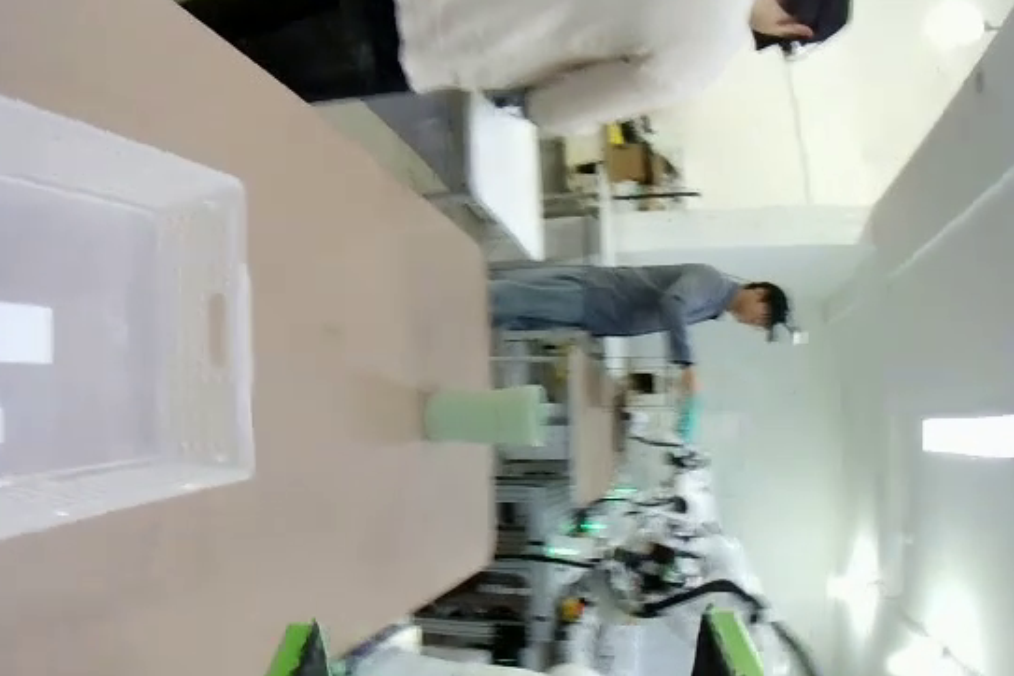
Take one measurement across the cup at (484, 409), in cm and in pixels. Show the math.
True size ≈ 7.5 cm
Opposite edges: (484, 389), (484, 443)
Apparent size = 443 − 389 = 54 px
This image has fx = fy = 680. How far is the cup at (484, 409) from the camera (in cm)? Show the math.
Depth = focal length × true size / apparent size = 680 × 7.5 / 54 = 94.4 cm
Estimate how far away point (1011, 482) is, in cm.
220.6
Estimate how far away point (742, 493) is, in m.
4.516
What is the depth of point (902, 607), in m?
3.267
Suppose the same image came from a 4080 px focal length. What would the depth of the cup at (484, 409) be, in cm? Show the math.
Depth = focal length × true size / apparent size = 4080 × 7.5 / 54 = 566.7 cm
